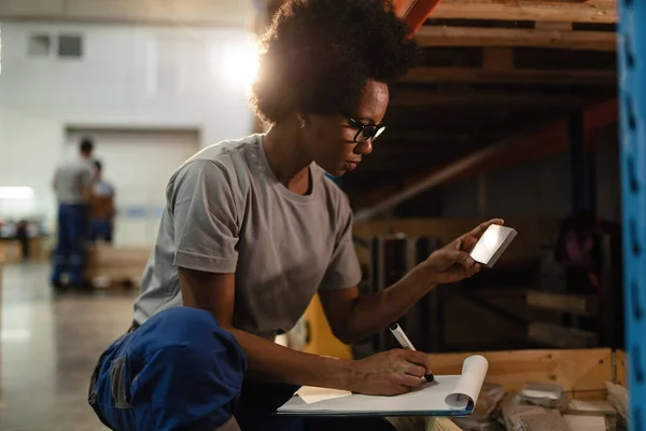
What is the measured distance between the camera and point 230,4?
40.0 ft

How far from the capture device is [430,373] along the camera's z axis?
5.01 feet

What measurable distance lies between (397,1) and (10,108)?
14037 mm

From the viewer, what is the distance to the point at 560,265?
3170 millimetres

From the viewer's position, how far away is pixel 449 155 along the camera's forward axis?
17.7 feet

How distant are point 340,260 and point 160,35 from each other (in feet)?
42.3

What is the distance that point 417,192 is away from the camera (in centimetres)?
516

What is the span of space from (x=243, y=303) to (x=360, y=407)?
457 millimetres

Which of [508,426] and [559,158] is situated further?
[559,158]

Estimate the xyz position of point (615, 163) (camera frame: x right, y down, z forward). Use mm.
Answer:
(2257, -403, 4688)

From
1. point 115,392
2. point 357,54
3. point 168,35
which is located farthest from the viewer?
point 168,35

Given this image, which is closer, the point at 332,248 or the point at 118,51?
the point at 332,248

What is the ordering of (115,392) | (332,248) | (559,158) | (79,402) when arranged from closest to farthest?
(115,392)
(332,248)
(79,402)
(559,158)

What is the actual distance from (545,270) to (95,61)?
12660 millimetres

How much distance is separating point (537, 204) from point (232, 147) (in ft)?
16.0

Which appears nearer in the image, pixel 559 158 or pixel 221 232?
pixel 221 232

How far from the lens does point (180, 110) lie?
13.6m

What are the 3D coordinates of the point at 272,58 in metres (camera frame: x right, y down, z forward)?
(-0.13, -0.41, 1.59)

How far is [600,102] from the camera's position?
368 cm

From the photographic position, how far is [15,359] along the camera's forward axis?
146 inches

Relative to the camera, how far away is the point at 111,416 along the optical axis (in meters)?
1.34

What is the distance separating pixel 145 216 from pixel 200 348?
1268 centimetres

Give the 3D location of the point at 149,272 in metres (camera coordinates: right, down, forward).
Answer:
(-0.48, 0.15, 1.66)
